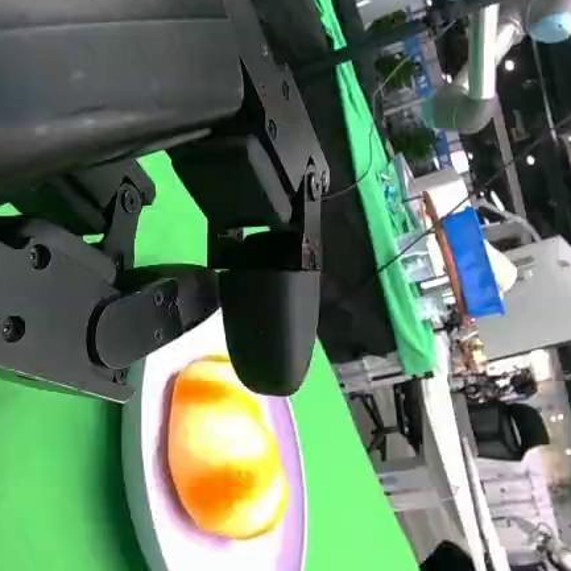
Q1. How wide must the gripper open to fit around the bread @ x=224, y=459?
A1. Probably around 58 millimetres.

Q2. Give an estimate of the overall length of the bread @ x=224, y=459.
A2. 96 millimetres.

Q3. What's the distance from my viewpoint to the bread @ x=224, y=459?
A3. Close to 256 millimetres.

